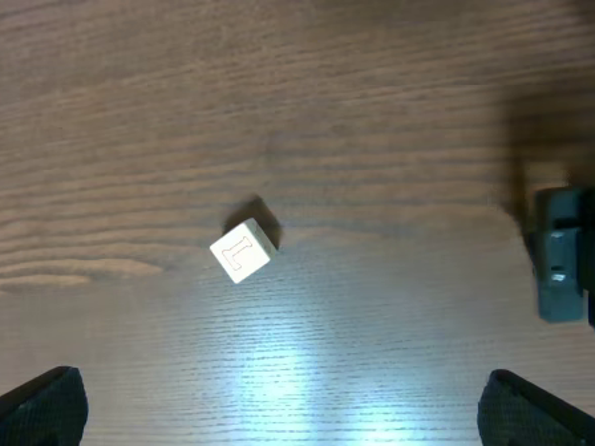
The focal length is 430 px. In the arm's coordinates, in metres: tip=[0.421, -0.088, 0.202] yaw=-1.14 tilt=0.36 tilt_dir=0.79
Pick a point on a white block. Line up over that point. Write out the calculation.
White block: at (243, 250)
Where the gripper would land: (317, 252)
Gap right in the picture ≈ -0.045 m
Gap up in the picture ≈ 0.004 m
Picture right, in the arm's axes = (cos(yaw), sin(yaw)) = (cos(-1.14), sin(-1.14)) = (0.418, -0.909)
Picture up, in the arm's axes = (-sin(yaw), cos(yaw)) = (0.909, 0.418)
Move = gap right × picture right + gap up × picture up = -0.045 × (0.418, -0.909) + 0.004 × (0.909, 0.418) = (-0.015, 0.043) m
Goal = tip + move = (0.421, -0.088) + (-0.015, 0.043) = (0.406, -0.045) m
Length of the move = √((-0.015)² + 0.043²) = 0.046 m
Lined up before the move (within 0.02 m)? 0.046 ≥ 0.02, so no
